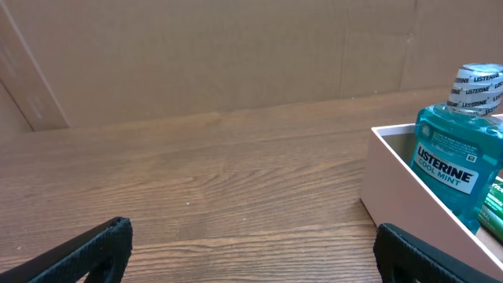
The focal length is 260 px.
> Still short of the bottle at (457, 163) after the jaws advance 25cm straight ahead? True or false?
false
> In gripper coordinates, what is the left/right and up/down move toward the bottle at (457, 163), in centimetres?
right by 17.9, then down by 4.2
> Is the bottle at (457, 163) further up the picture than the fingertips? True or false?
true
